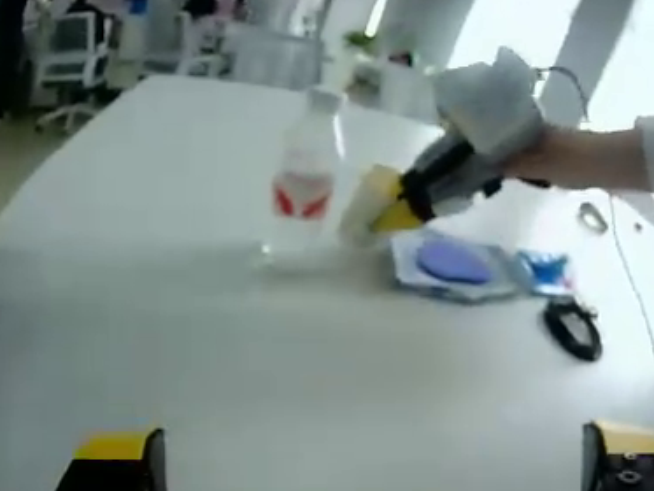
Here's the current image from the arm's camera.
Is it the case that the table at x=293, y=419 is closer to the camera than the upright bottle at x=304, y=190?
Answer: yes
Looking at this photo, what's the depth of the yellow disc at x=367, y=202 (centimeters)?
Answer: 36.0 cm
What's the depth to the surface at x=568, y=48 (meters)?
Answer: 2.401 m
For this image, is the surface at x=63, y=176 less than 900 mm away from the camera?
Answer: yes
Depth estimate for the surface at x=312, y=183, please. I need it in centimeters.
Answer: 31.3 cm
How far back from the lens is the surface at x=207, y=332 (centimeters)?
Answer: 27.9 cm
